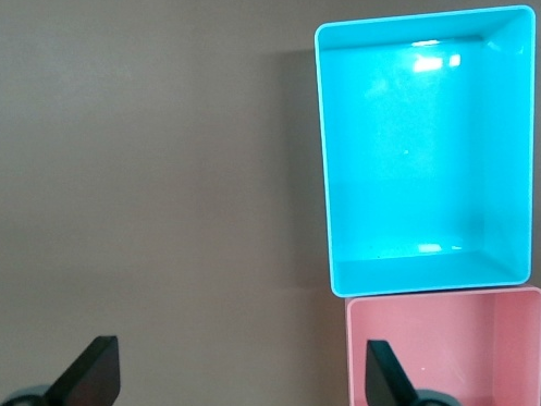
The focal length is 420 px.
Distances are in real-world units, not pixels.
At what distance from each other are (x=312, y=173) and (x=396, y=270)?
0.174 metres

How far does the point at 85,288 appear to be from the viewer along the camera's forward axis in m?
0.633

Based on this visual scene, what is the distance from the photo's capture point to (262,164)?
58.9 cm

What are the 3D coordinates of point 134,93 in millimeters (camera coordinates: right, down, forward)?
(-187, -152, 578)

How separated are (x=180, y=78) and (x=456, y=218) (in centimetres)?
43.2

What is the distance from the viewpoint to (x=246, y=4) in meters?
0.551

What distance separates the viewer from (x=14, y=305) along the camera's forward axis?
64.2 cm

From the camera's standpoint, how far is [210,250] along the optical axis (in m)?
0.615

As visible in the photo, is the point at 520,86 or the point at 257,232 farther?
the point at 257,232

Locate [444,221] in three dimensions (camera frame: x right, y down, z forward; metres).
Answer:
(0.247, 0.026, 0.595)

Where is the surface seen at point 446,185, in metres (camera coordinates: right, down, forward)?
(0.247, -0.024, 0.586)

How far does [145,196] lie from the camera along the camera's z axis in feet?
1.981

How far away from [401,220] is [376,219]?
36mm

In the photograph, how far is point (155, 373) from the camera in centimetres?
65.5

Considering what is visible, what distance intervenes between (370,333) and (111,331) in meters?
0.392

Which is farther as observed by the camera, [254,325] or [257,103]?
[254,325]

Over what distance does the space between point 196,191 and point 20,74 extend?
0.292 m

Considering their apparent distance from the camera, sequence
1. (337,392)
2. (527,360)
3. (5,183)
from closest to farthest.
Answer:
(527,360) < (5,183) < (337,392)

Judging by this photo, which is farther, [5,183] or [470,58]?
[5,183]

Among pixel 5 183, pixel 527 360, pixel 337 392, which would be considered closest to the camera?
pixel 527 360

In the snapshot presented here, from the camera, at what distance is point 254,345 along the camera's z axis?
640 mm

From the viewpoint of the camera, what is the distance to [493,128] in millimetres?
545

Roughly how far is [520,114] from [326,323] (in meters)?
0.381
